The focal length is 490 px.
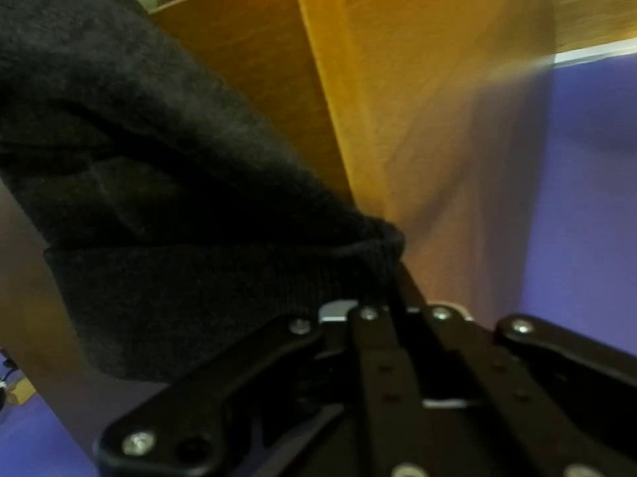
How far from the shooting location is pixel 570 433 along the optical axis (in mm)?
79

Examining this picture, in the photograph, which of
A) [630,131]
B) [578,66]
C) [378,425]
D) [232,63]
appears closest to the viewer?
[378,425]

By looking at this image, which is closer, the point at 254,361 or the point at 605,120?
the point at 254,361

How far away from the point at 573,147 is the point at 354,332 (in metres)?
0.955

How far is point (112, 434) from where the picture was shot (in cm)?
8.4

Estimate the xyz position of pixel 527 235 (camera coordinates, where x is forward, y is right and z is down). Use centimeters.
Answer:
(70.2, 29.2, -0.4)

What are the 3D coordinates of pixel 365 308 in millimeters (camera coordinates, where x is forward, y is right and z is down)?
(132, 13, 19)

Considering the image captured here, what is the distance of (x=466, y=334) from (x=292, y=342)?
0.138ft

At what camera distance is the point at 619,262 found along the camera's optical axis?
0.622 meters

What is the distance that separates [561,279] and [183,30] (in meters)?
0.589

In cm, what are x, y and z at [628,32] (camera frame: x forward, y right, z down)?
(134.1, 81.5, -54.6)

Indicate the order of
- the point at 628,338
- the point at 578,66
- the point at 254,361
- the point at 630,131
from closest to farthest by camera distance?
the point at 254,361, the point at 628,338, the point at 630,131, the point at 578,66

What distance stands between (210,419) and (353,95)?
12.9cm

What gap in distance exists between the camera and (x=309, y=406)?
0.123 metres

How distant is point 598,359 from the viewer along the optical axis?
110mm

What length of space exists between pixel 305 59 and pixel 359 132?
0.037m

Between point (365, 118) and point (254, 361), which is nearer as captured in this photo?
point (254, 361)

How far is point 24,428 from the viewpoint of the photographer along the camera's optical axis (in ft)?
2.331

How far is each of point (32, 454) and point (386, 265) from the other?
720mm

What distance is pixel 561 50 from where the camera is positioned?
55.83 inches

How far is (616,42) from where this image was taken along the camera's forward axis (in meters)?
1.356

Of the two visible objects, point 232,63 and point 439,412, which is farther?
point 232,63

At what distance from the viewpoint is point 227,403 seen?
93 mm
